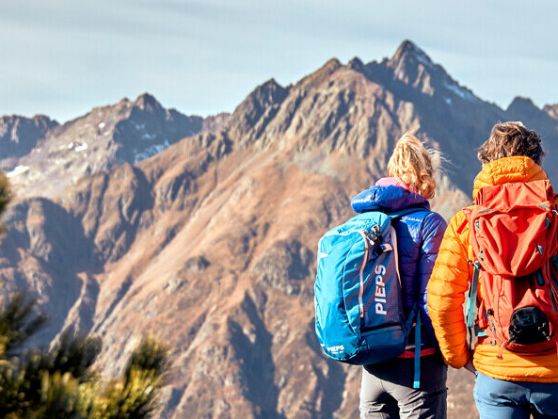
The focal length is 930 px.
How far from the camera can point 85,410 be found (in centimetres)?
416

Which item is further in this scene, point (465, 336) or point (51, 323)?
point (465, 336)

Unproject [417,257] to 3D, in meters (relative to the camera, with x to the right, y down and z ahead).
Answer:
(1.28, 0.44, 8.49)

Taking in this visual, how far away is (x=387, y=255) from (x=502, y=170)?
4.31 feet

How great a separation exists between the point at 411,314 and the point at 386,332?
1.01 ft

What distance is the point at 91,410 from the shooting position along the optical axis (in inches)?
167

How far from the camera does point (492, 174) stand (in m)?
7.84

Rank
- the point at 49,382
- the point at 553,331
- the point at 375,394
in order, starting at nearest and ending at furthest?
the point at 49,382, the point at 553,331, the point at 375,394

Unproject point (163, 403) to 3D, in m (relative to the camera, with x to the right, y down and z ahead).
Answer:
(-0.49, 0.86, 4.20)

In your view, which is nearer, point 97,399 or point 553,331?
point 97,399

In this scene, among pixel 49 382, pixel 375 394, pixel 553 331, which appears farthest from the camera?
pixel 375 394

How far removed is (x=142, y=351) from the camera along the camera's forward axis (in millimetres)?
4533

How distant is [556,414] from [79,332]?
4.81m

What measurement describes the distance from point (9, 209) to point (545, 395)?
5.10 m

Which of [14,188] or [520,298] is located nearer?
[14,188]

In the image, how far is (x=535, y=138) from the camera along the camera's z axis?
822cm

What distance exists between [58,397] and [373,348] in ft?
15.3

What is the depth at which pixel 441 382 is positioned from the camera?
8713mm

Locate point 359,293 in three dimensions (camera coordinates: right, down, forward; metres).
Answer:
(0.74, 0.75, 8.35)

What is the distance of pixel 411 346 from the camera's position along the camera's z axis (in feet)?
27.5

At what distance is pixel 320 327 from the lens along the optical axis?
8.89 metres

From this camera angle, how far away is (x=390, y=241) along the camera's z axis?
332 inches

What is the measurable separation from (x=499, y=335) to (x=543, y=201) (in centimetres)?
118
